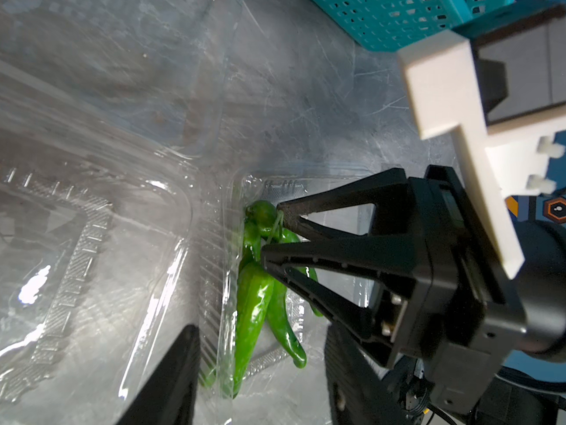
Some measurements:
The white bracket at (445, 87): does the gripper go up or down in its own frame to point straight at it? up
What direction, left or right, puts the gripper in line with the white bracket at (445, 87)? right
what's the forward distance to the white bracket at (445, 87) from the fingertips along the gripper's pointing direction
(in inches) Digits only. 1.7
